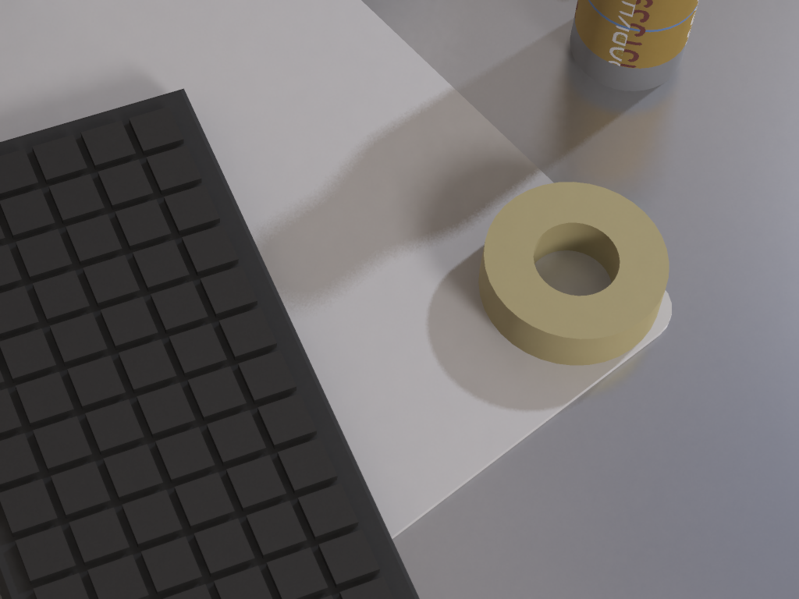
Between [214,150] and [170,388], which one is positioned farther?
[214,150]

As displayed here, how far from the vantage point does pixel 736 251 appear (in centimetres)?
92.3

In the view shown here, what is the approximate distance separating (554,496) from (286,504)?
0.324ft

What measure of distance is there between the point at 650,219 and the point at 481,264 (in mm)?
65

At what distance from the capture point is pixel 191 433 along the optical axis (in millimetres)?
843

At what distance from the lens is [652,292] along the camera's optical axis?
0.885 meters

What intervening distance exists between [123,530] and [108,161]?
0.151 metres

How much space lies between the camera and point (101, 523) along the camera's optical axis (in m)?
0.822

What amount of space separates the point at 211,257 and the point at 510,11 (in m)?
0.179

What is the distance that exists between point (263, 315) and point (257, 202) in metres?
0.063

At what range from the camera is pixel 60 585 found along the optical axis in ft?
2.654

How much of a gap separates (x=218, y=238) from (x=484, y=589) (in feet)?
0.532

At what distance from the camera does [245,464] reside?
2.749ft

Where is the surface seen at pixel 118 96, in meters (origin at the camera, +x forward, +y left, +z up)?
(0.937, 0.109, 0.079)

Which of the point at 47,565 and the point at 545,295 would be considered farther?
the point at 545,295

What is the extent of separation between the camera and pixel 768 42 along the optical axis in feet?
3.209

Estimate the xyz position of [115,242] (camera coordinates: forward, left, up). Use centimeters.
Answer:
(88.2, 10.4, 2.1)

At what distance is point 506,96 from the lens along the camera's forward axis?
95.4cm

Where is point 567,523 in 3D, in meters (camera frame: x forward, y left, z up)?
(0.857, -0.059, -0.079)

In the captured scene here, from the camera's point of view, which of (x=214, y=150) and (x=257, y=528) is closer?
(x=257, y=528)

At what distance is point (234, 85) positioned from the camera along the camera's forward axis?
0.944 meters
